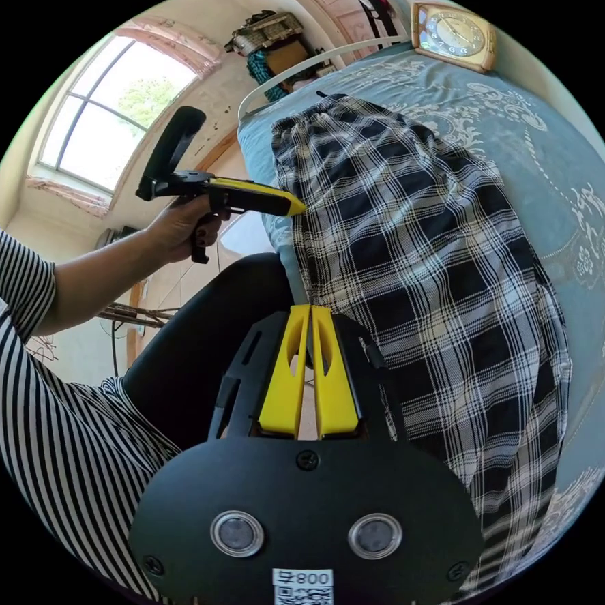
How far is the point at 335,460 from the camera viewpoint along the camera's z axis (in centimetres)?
4.2

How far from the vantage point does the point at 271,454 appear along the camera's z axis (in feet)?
0.143

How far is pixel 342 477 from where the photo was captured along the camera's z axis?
0.123 feet

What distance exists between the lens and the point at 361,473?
38mm

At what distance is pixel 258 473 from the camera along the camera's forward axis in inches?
1.51

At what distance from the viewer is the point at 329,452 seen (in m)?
0.044
